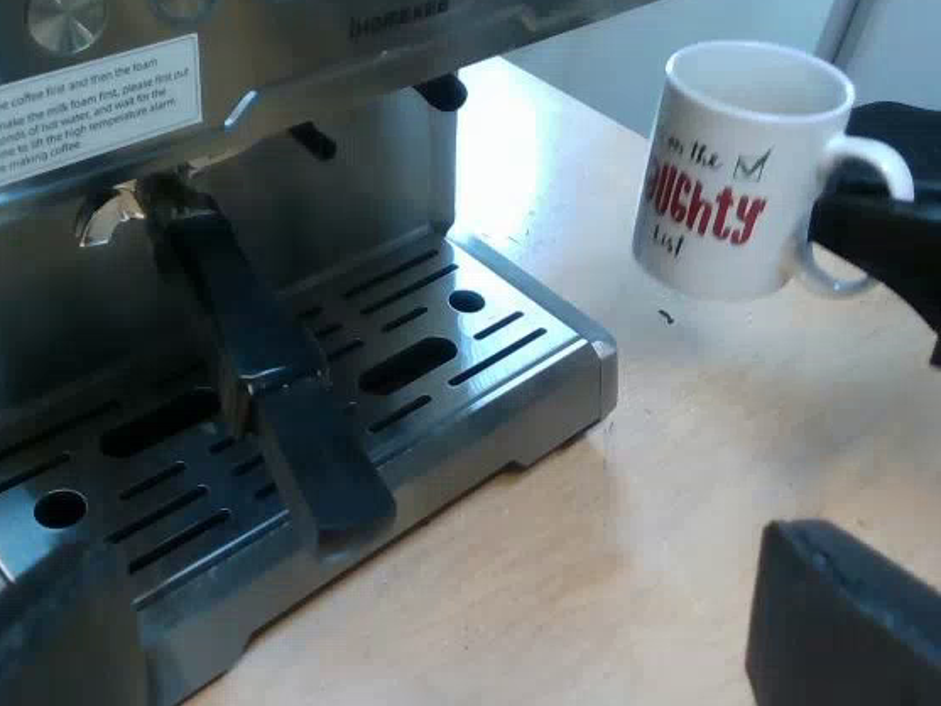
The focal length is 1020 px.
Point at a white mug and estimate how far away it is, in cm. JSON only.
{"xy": [750, 142], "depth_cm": 42.3}
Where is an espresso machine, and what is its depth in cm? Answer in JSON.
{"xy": [249, 218], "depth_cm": 45.5}
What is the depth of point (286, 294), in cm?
50.0
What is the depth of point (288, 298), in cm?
50.0
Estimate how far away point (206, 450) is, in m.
0.423
